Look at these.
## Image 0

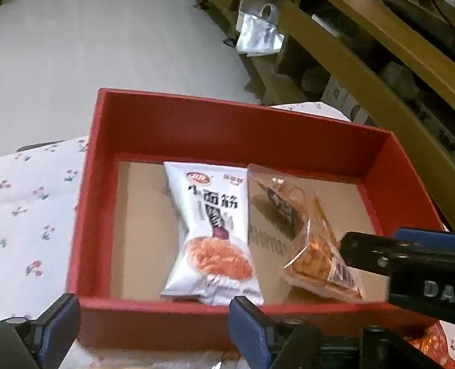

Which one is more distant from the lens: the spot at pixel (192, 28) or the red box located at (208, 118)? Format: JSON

{"value": "spot at pixel (192, 28)"}

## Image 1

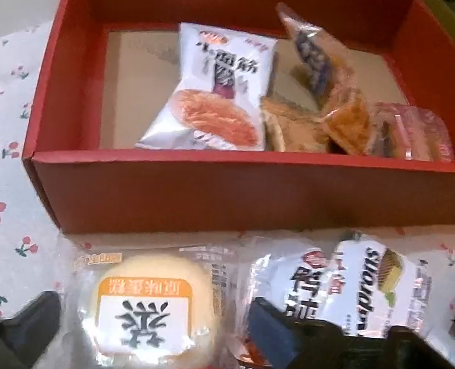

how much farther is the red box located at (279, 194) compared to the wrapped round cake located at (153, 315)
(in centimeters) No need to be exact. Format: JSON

{"value_cm": 4}

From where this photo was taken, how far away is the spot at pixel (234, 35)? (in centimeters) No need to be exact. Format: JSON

{"value_cm": 26}

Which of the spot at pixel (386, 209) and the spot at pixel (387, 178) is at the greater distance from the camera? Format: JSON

{"value": "spot at pixel (386, 209)"}

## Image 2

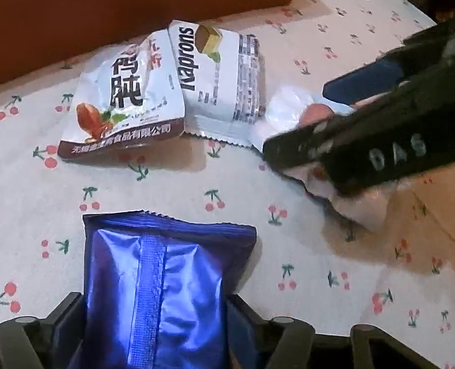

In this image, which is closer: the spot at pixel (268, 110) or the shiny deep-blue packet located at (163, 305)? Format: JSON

{"value": "shiny deep-blue packet located at (163, 305)"}

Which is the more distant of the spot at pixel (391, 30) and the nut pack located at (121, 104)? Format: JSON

{"value": "spot at pixel (391, 30)"}

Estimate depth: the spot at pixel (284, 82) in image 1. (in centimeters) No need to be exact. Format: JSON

{"value_cm": 27}

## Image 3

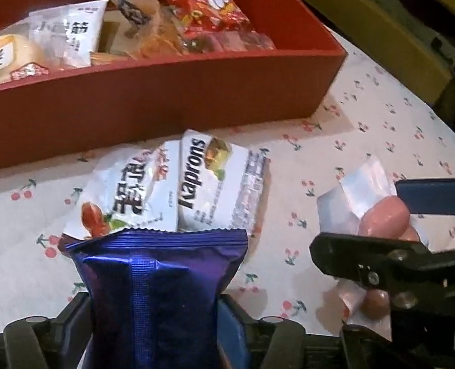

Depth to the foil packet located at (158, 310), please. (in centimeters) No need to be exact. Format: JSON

{"value_cm": 13}

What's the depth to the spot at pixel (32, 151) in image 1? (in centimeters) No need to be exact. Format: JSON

{"value_cm": 12}

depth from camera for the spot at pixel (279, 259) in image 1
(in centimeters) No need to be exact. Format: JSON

{"value_cm": 19}

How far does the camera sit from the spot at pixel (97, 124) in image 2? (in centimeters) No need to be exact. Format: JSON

{"value_cm": 18}

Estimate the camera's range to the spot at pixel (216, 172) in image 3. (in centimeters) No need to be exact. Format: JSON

{"value_cm": 23}

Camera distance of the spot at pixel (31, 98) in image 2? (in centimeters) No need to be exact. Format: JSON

{"value_cm": 19}

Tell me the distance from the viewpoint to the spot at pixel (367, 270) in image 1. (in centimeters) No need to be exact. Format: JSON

{"value_cm": 19}

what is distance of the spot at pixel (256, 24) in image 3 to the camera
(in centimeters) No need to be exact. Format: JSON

{"value_cm": 34}

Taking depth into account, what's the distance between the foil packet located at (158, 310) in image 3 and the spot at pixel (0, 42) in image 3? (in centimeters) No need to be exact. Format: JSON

{"value_cm": 20}

